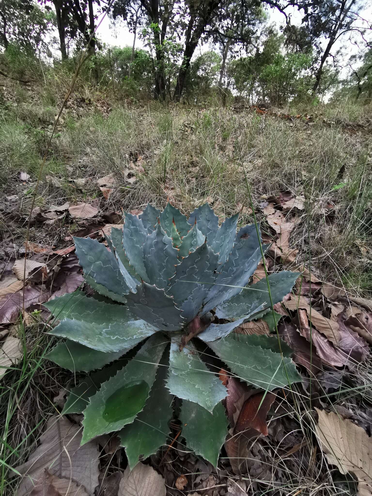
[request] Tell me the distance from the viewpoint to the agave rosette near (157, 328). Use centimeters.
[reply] 51.8
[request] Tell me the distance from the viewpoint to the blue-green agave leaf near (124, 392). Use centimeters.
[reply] 45.3
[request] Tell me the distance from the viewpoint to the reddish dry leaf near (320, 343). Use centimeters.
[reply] 53.7
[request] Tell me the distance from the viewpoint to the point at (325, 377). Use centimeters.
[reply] 49.2
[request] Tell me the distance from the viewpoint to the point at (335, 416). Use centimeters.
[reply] 44.7
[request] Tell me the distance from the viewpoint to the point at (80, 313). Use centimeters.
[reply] 53.4
